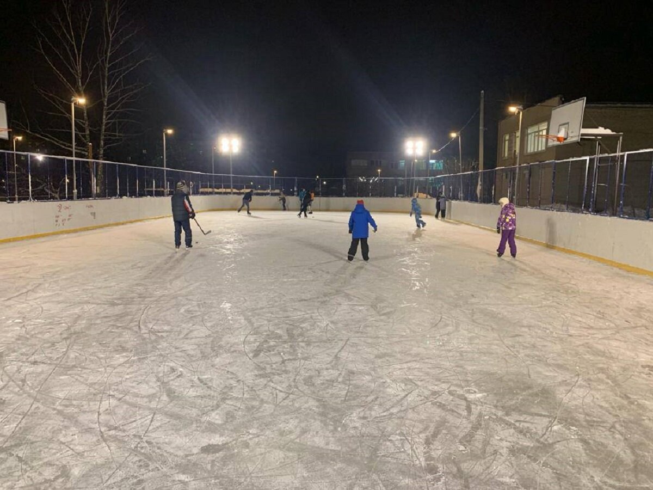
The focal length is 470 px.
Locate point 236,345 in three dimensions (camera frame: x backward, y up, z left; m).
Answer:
(-4.58, -0.99, 0.88)

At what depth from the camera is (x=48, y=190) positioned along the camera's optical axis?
51.4ft

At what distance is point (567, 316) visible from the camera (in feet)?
19.4

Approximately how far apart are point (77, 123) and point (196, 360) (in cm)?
3133

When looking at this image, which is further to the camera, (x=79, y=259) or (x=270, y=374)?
(x=79, y=259)

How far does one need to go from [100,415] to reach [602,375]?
3.96 m

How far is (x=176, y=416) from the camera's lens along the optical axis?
124 inches

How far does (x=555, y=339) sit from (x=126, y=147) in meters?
46.3

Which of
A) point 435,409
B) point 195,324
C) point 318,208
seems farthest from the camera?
point 318,208

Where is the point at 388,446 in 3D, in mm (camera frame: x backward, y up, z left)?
(-2793, -1204, -370)

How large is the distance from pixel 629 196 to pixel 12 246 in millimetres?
18922

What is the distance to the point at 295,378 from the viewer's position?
150 inches

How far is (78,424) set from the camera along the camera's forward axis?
3.03 meters

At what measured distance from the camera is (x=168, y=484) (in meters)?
2.41

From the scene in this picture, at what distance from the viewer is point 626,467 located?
2.59 metres

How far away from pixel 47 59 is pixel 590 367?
28896 millimetres

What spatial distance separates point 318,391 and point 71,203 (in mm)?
15909

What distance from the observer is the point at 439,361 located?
424 centimetres

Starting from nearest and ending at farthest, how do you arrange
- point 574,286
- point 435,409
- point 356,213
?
1. point 435,409
2. point 574,286
3. point 356,213

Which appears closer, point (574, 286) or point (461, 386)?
point (461, 386)

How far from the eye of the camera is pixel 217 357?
14.0ft

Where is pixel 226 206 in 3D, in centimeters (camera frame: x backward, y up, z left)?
(-3338, 275, 715)

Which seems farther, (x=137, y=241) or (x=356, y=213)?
(x=137, y=241)
